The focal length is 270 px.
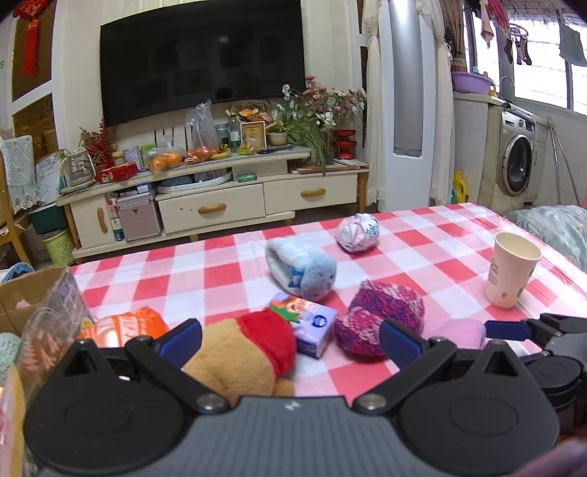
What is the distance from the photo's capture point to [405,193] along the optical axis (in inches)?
53.84

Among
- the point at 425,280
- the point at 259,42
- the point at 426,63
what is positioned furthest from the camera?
the point at 259,42

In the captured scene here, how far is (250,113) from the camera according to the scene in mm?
1319

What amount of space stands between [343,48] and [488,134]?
1.039 m

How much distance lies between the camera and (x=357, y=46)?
1245mm

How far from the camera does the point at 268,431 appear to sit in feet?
0.168

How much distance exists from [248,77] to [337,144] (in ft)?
2.086

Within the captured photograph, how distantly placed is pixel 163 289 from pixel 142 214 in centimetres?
101.5

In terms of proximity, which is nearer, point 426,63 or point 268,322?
point 268,322

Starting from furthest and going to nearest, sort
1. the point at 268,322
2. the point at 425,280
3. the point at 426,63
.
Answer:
the point at 426,63
the point at 425,280
the point at 268,322

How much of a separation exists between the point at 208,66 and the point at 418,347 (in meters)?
1.530

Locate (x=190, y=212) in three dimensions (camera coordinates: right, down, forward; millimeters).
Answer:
(-483, -217, 1229)

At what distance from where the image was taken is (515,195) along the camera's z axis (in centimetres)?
141.2

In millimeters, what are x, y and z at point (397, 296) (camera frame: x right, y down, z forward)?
(90, 33, 224)

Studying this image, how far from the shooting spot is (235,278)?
35.4 centimetres

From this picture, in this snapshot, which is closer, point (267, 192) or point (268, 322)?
point (268, 322)

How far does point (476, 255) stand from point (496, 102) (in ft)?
5.062

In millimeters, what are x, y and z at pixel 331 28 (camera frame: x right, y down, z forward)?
(230, -1351, 1178)

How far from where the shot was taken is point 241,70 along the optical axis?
1176mm

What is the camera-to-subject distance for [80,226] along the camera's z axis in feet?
3.632

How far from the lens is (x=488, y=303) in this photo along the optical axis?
0.907 feet

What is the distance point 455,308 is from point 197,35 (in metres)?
1.578

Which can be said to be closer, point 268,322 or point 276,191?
point 268,322
